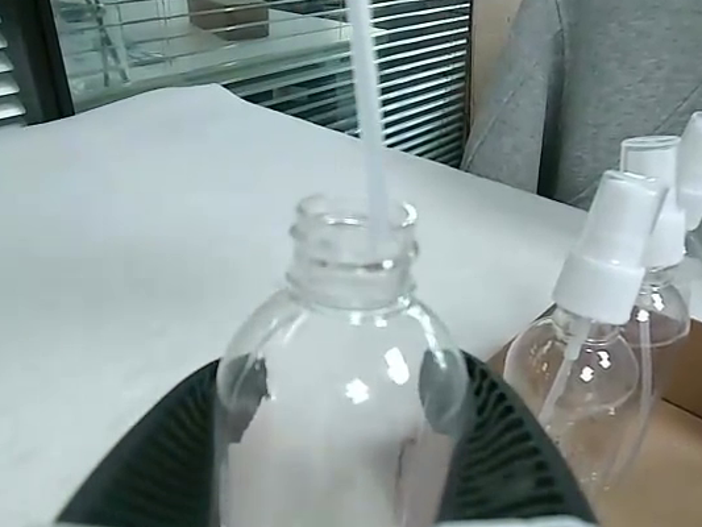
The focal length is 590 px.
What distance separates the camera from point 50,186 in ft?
1.701

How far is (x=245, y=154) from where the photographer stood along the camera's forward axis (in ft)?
1.980

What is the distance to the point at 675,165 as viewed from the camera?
20.2 cm

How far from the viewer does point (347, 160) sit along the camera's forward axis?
0.603 m

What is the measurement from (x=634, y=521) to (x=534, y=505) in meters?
0.194

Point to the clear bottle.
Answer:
(337, 490)

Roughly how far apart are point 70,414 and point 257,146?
39.0 cm

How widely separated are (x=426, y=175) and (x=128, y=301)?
30.9 cm

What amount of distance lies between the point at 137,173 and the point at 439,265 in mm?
302

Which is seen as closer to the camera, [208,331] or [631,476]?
[631,476]

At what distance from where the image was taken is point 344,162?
1.953ft

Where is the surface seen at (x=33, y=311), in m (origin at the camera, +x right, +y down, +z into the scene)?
(-0.194, 0.029, 0.362)

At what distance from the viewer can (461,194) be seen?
0.534 meters

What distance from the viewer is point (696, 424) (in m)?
0.290

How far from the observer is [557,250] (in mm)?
444

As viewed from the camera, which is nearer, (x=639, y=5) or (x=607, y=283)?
(x=607, y=283)

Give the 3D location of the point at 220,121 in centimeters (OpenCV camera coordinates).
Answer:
(-15.1, -16.4, 69.3)

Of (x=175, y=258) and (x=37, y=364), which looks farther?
(x=175, y=258)
